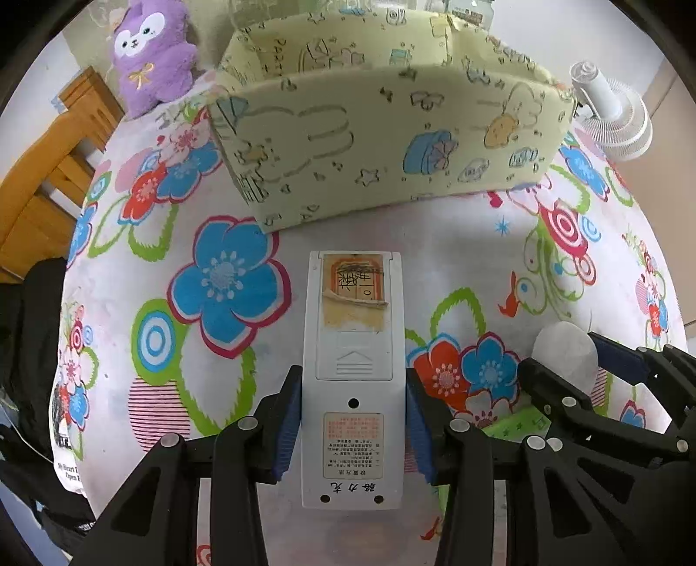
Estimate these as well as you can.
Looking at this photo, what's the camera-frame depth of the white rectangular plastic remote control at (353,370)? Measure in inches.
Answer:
4.3 inches
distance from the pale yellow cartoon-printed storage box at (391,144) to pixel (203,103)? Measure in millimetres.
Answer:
284 millimetres
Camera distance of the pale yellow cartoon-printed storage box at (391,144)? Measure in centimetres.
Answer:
10.7 centimetres
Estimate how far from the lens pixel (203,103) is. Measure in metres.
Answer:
0.219 metres
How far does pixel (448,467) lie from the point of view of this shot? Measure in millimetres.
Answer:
62 millimetres
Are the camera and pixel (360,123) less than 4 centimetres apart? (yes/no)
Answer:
no
